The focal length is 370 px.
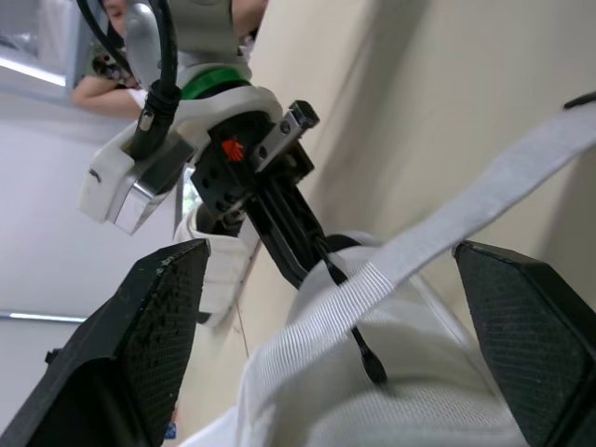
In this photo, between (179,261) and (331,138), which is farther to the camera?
(331,138)

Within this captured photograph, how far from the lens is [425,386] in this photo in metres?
0.10

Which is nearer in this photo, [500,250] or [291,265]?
[500,250]

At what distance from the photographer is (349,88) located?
0.26m

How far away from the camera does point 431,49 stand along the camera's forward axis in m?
0.19

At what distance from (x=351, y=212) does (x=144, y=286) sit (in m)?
0.17

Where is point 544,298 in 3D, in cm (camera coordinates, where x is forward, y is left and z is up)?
(6.6, -4.5, -1.4)

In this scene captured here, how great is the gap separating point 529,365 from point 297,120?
0.11 metres

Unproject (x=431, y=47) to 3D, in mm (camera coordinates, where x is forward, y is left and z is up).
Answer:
(190, -70, 92)

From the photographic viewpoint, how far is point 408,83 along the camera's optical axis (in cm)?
20.1

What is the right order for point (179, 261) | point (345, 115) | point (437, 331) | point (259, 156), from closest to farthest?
1. point (179, 261)
2. point (437, 331)
3. point (259, 156)
4. point (345, 115)

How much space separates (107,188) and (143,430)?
0.10m

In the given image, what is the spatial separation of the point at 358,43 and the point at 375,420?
24.9 centimetres

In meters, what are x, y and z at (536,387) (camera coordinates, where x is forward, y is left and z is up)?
(0.067, -0.044, -0.031)

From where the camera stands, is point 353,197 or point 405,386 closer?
point 405,386

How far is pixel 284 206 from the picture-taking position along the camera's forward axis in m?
0.18

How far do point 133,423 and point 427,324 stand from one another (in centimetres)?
8.8

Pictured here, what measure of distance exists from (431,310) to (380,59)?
0.17 metres

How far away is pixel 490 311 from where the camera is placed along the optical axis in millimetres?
84

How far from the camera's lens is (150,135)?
0.14 metres

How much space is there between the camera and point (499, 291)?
3.13 inches

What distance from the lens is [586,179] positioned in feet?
0.34

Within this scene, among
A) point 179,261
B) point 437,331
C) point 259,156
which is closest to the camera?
point 179,261
